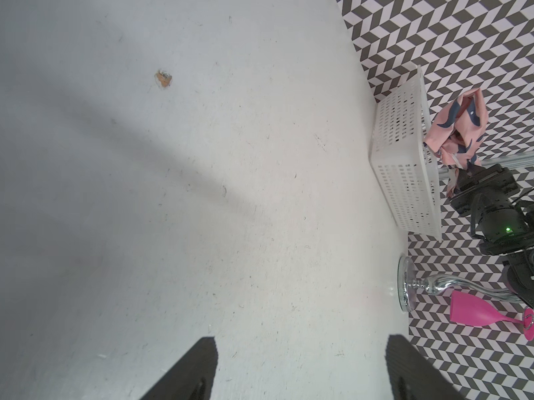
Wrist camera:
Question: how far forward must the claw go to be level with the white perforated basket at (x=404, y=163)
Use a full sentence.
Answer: Projected onto the approach axis, the distance from the fingertips to the white perforated basket at (x=404, y=163) comes to 14.8 in.

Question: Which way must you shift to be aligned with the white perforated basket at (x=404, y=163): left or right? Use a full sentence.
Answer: With the gripper as reference, the white perforated basket at (x=404, y=163) sits to the right.

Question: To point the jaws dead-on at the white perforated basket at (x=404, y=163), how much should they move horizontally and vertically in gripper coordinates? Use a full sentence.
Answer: Move the gripper 9.6 in to the right and 1.5 in down.

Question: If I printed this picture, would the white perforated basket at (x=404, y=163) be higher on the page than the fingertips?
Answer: Yes.

